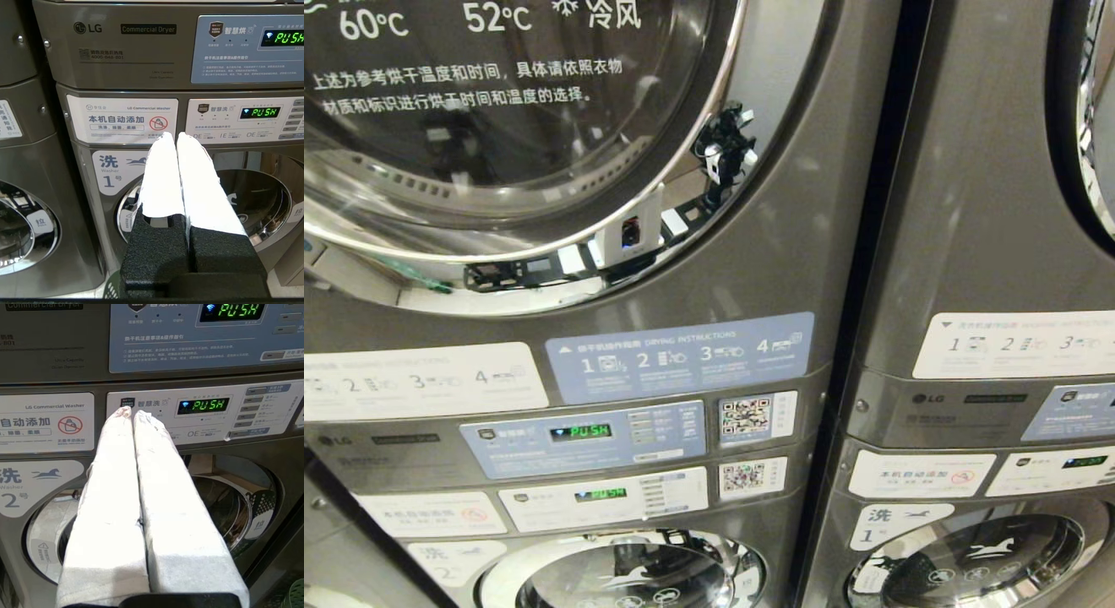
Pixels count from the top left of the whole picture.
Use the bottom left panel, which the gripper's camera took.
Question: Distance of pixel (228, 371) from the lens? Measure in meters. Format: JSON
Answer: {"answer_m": 0.451}

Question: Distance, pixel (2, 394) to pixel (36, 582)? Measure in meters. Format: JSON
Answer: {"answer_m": 0.568}

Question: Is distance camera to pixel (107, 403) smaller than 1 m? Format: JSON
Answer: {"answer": true}

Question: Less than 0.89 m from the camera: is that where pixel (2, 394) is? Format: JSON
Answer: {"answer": true}

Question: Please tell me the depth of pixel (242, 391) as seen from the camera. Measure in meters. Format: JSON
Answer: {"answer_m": 0.486}

